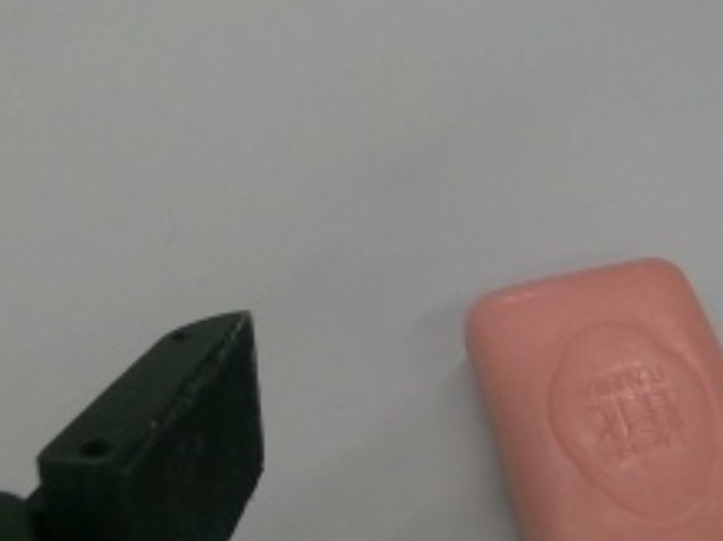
Q: Which one is closer to the lens, the spot at (599,123) or the soap near (635,446), in this image? Reply in plain English.
A: The soap near (635,446) sits closer.
Q: In the actual world, the soap near (635,446) is how far from the spot at (183,407)? Reply in plain English.
A: About 9.4 centimeters.
Q: How far away from the viewer does the spot at (503,536) sit? Reply in plain English.
A: I'd say 15.4 centimeters.
Q: For this image, determine the depth of the spot at (615,100). Reply in plain English.
A: Estimated at 22.2 centimeters.
Q: what depth is the spot at (298,338) at
Reply in plain English.
A: Its depth is about 19.0 centimeters.
Q: hey which is further back, the spot at (120,1) or the spot at (486,298)
Reply in plain English.
A: The spot at (120,1) is the farther one.
Q: How far are the spot at (615,100) and the spot at (486,298) from each other? Reply in plain English.
A: Approximately 10.2 centimeters.
Q: Where along the depth axis is the spot at (183,407), counting from the camera? Reply in plain English.
A: The spot at (183,407) sits about 7.8 centimeters away.
